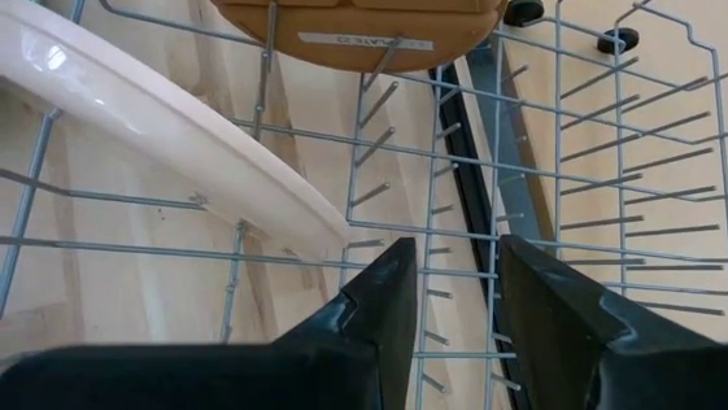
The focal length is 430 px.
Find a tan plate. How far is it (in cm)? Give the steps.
Position in the image: (61, 62)
Edges: (146, 156), (188, 93)
Size in the image = sqrt((188 - 146)**2 + (156 - 93)**2) = 76 px
Real size ~ 2.5 cm
Depth = focal length * real size / size in the image = 430 * 2.5 / 76 = 14.1 cm
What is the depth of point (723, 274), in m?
0.494
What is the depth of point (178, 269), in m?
0.320
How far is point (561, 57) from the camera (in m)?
0.474
